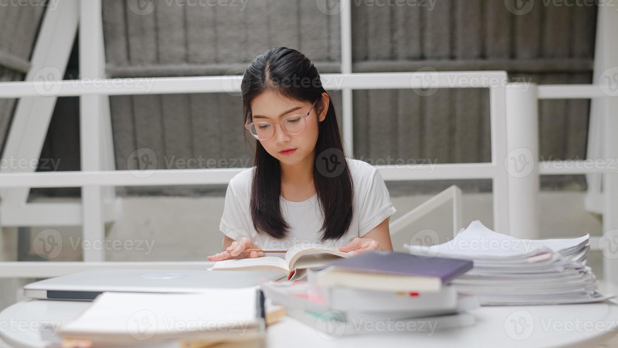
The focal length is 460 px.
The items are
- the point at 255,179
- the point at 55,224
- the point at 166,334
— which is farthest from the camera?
the point at 55,224

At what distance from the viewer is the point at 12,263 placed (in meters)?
1.35

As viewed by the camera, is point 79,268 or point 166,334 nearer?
point 166,334

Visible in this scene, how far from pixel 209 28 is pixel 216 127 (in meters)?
0.52

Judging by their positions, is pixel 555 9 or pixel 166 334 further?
pixel 555 9

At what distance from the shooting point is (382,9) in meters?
2.45

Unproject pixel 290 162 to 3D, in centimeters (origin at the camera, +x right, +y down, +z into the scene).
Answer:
(-4, -3, 105)

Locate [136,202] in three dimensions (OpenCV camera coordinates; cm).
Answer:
(-96, 16, 257)

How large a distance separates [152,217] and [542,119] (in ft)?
7.33

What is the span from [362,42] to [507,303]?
6.88 feet

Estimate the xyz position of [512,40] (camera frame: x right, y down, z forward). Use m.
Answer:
(1.08, -0.71, 2.48)

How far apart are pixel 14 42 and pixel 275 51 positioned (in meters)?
1.61

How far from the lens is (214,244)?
2.64 m

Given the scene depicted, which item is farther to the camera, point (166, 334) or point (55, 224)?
point (55, 224)

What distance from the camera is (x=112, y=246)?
8.38 ft

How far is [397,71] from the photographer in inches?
98.0

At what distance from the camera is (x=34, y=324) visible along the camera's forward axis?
20.4 inches

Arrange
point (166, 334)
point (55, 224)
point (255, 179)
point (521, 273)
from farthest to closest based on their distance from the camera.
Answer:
point (55, 224), point (255, 179), point (521, 273), point (166, 334)

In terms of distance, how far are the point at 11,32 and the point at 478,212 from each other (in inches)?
97.0

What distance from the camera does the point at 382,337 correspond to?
0.46 m

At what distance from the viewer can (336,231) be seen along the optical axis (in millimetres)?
1110

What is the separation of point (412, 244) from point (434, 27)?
3.80ft

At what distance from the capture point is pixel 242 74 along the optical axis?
2.46 m
